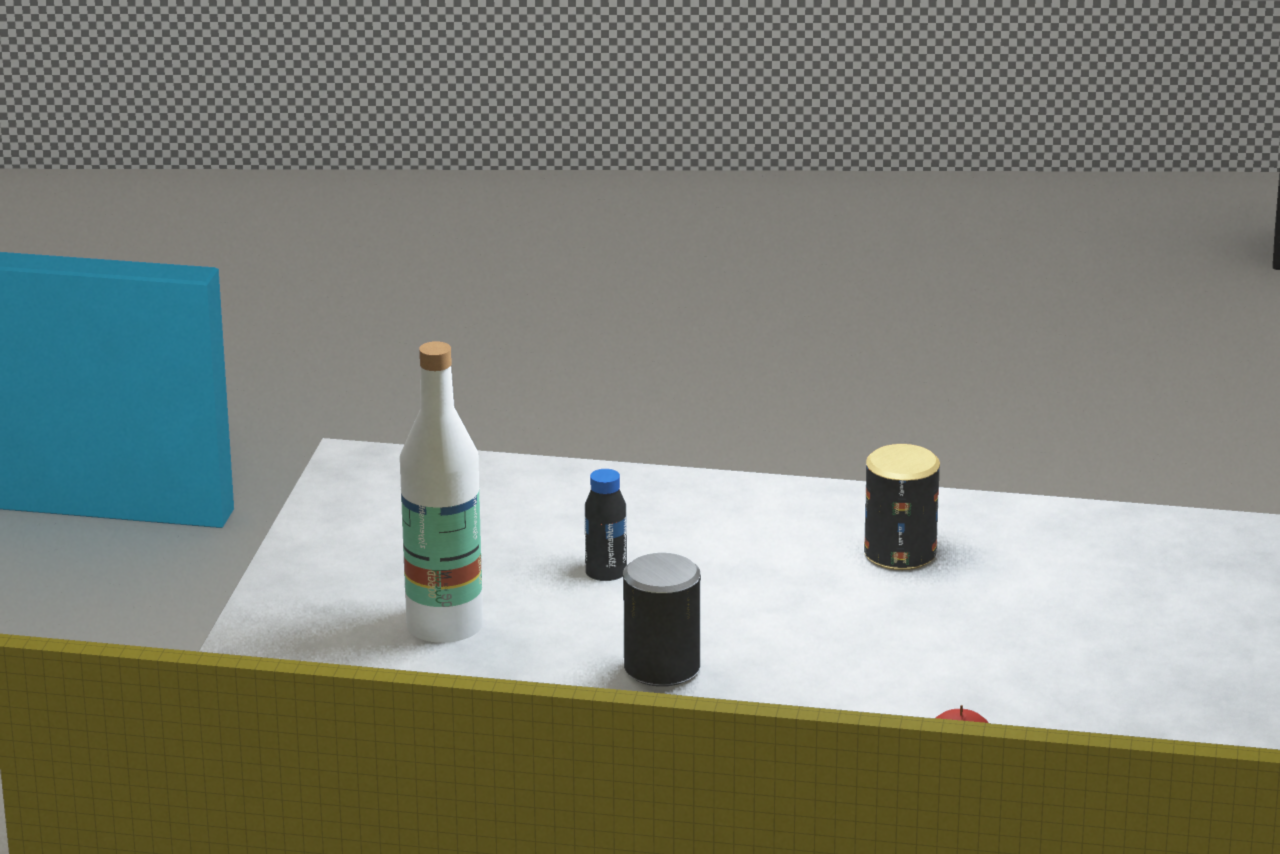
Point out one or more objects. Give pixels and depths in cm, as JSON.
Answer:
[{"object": "can", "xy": [901, 506], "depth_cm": 355.5}]

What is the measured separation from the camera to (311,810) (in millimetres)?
2908

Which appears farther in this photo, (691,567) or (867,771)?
(691,567)

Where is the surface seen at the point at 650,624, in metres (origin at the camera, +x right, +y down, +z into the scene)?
(0.010, 0.187, 3.358)

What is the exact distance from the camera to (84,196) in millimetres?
6153

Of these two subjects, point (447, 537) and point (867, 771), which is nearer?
point (867, 771)

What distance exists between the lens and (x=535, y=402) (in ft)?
17.800

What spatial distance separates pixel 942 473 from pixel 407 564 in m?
1.883

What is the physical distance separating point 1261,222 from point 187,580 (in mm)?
2086

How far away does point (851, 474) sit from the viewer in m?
5.207

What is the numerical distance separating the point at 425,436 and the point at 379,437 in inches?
76.67

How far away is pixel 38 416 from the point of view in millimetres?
5037

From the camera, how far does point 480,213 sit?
6.078 metres

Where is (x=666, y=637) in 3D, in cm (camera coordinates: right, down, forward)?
(2.5, 20.0, 336.2)

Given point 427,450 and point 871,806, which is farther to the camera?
point 427,450

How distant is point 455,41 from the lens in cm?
614.3

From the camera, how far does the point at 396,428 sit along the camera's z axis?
5349 millimetres

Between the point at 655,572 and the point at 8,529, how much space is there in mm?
1936
